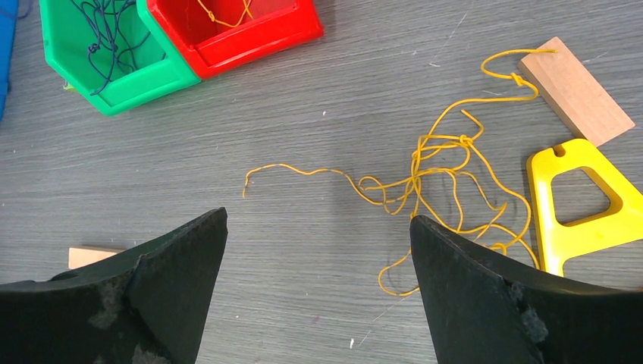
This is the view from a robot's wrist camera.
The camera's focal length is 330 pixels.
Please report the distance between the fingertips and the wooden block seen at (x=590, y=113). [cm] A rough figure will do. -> 19
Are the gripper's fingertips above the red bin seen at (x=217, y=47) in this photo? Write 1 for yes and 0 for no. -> 0
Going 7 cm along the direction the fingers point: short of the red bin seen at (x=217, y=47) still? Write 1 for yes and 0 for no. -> 1
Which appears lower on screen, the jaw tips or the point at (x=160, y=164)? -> the jaw tips
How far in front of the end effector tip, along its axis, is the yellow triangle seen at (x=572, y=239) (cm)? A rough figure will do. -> 2
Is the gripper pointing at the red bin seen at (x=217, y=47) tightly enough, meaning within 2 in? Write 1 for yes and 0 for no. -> 0
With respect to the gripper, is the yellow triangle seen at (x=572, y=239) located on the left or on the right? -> right
